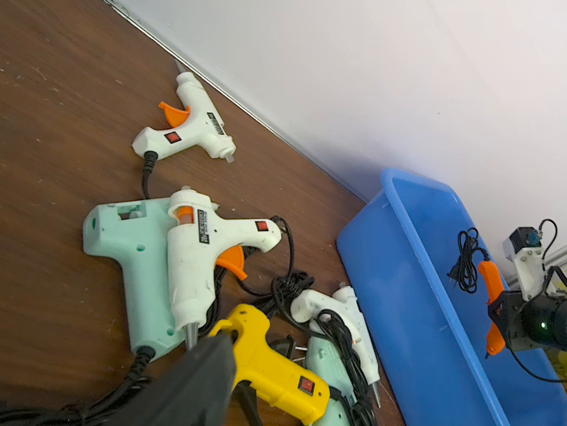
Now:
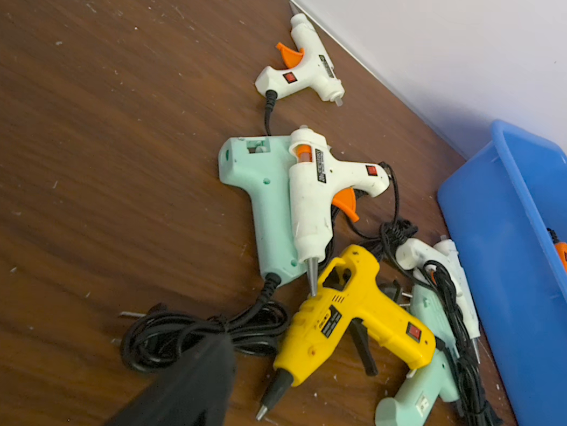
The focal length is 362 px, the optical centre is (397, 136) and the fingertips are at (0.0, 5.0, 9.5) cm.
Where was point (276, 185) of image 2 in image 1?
[152, 251]
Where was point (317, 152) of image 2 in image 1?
[200, 213]
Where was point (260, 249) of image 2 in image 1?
[131, 322]
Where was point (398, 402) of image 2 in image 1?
out of view
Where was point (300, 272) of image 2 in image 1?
[177, 340]
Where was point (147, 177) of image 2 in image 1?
out of view
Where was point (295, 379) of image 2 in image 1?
out of view
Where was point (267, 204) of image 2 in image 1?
[141, 272]
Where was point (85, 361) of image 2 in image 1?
out of view
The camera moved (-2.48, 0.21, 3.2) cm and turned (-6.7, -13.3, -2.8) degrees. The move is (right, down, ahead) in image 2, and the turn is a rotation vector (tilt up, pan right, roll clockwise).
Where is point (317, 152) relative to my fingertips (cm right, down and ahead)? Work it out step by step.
Match in image 1: (200, 213)
Lens distortion: small
Corrected for the turn = (200, 213) rotated by (6.7, 13.3, 2.8) degrees = (298, 158)
Parallax in x = 298 - 317 = -19 px
Pixels from centre = 298 - 397 = -99 px
Depth = (focal length × move right - pixels from centre × move ahead) / parallax = (362 × (-2.48) - (-99) × 3.2) / (-19) = (-897.76 - (-316.8)) / (-19) = -580.96 / (-19) = 30.6 cm
Right of the camera = (x - centre x) × depth / focal length = (317 - 397) × 30.6 / 362 = -6.8 cm
Down from the camera = (y - centre y) × depth / focal length = (152 - 136) × 30.6 / 362 = 1.4 cm
From the fingertips = (right, down, depth) - fingertips = (-6.8, 1.4, 30.6) - (0.0, 5.0, 9.5) = (-6.8, -3.6, 21.1) cm
Between the fingers? no
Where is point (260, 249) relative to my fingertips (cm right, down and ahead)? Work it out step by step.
Match in image 1: (131, 322)
Lens distortion: small, but non-square pixels can throw off triangulation
Depth ≈ 26.5 cm
Right of the camera ≈ -10.0 cm
Down from the camera ≈ 7.7 cm
From the fingertips = (right, down, depth) - fingertips = (-10.0, 7.7, 26.5) - (0.0, 5.0, 9.5) = (-10.0, 2.7, 17.0) cm
Between the fingers? no
